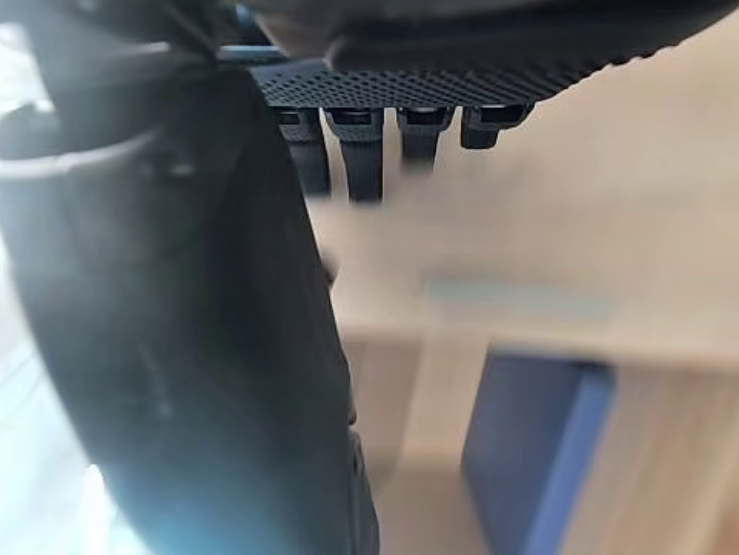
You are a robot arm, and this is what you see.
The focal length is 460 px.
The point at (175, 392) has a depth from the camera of 2.0 inches.
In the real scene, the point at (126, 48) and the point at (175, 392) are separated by 1.4 inches, point to point.
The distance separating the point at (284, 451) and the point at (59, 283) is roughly 1.3 inches.
